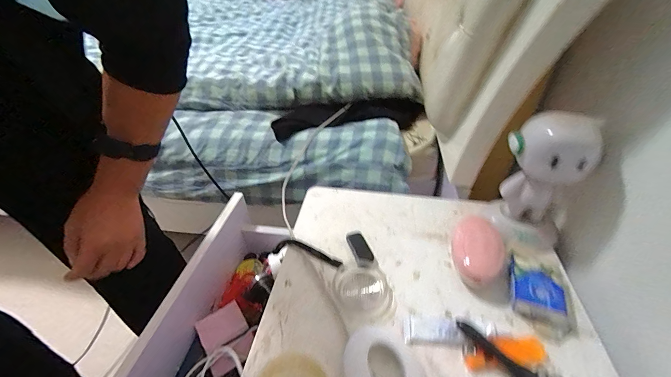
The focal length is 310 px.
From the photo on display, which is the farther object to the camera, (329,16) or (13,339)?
(329,16)

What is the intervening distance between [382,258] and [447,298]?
0.10 m

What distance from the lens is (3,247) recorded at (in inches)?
34.47

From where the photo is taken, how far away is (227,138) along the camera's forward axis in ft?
2.26

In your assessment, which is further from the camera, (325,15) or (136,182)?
(325,15)

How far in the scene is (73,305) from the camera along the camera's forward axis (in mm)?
867

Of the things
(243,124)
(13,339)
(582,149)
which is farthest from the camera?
(243,124)

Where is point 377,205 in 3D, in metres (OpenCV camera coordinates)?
(0.072, 0.029, 0.514)

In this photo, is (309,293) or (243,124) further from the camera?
(243,124)

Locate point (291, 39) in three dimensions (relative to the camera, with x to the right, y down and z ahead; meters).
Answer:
(-0.180, -0.614, 1.253)

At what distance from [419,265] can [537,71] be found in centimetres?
31.2

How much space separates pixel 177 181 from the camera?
0.71 metres

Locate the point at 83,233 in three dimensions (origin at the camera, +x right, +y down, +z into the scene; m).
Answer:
(-0.312, 0.056, 0.387)

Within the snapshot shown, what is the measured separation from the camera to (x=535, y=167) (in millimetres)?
382

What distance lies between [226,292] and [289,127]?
36.3 cm

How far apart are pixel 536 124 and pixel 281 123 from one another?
0.49 m

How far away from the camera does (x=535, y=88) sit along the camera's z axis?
0.45 metres

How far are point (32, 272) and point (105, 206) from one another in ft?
2.52

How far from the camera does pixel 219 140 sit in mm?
689

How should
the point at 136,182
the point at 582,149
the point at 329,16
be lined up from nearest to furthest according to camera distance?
the point at 582,149 < the point at 136,182 < the point at 329,16

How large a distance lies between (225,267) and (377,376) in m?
0.39

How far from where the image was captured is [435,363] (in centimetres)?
31.9

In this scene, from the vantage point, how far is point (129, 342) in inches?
31.45
